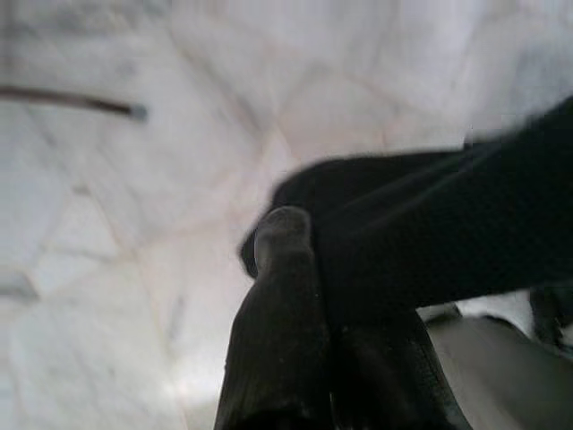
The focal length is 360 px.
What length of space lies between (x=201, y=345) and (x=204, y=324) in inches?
1.50

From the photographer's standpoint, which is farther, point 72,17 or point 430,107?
point 72,17

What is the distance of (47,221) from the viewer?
75.2 centimetres

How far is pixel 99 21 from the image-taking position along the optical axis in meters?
0.791

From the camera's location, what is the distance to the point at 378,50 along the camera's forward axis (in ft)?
2.185

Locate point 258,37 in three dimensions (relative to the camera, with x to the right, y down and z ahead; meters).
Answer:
(-0.059, -0.352, 0.700)

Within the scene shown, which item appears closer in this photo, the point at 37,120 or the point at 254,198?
the point at 254,198

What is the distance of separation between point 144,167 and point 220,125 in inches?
7.00

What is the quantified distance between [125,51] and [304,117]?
440 millimetres

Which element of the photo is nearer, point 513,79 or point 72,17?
point 513,79

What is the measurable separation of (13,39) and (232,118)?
584mm

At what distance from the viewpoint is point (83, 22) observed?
0.796m

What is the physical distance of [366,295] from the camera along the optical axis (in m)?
0.062

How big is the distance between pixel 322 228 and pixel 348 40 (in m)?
0.685

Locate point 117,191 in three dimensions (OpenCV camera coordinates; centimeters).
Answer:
(-34.6, -4.9, 71.9)

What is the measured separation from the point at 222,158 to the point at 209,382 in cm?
41.7

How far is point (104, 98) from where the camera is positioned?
771 millimetres

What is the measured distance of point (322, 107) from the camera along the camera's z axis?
0.666m

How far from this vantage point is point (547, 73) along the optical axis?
63.6cm

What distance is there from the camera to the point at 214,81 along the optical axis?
0.705m

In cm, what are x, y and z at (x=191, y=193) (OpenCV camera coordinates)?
(-18.6, -4.1, 68.2)
